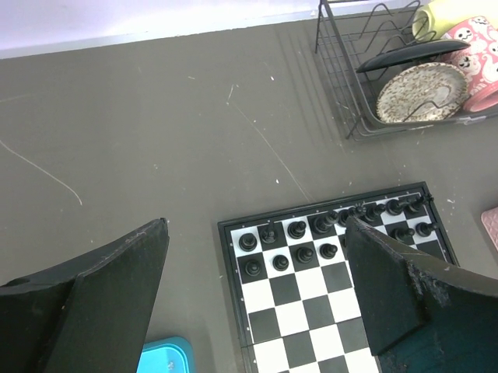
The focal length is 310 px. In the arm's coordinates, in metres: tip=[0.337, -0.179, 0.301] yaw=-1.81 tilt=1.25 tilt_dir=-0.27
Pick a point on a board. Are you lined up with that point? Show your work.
Board: at (299, 324)
Where the gripper would land if lowered vertically: (238, 275)
Gap right in the picture: about 0.077 m
Gap up in the picture: about -0.058 m
Picture right, in the arm's axes = (cos(yaw), sin(yaw)) = (cos(-1.81), sin(-1.81)) = (-0.237, -0.972)
Picture up, in the arm's axes = (-sin(yaw), cos(yaw)) = (0.972, -0.237)
Move = gap right * picture right + gap up * picture up = 0.077 * (-0.237, -0.972) + (-0.058) * (0.972, -0.237) = (-0.075, -0.061) m
Target = tip + move = (0.337, -0.179) + (-0.075, -0.061) = (0.262, -0.240) m
Length of the move = sqrt((-0.075)^2 + (-0.061)^2) = 0.097 m
Lined up (within 0.02 m)? 0.097 >= 0.02, so no
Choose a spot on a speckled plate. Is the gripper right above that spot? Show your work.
Speckled plate: at (436, 81)
Where the gripper would land if lowered vertically: (238, 275)
Gap right in the picture: about 0.272 m
Gap up in the picture: about 0.256 m
Picture right, in the arm's axes = (cos(yaw), sin(yaw)) = (cos(-1.81), sin(-1.81)) = (-0.237, -0.972)
Picture up, in the arm's axes = (-sin(yaw), cos(yaw)) = (0.972, -0.237)
Move = gap right * picture right + gap up * picture up = 0.272 * (-0.237, -0.972) + 0.256 * (0.972, -0.237) = (0.184, -0.325) m
Target = tip + move = (0.337, -0.179) + (0.184, -0.325) = (0.521, -0.504) m
Length of the move = sqrt(0.184^2 + (-0.325)^2) = 0.373 m
Lined up (within 0.02 m)? 0.373 >= 0.02, so no
